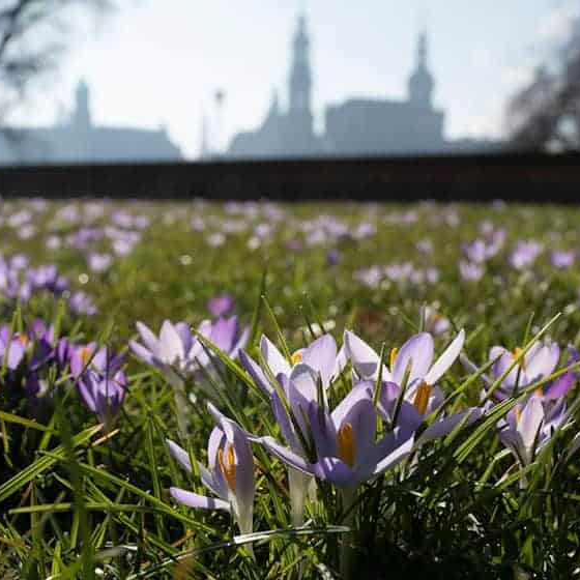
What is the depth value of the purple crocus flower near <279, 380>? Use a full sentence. The purple crocus flower near <279, 380> appears at a camera distance of 615mm.
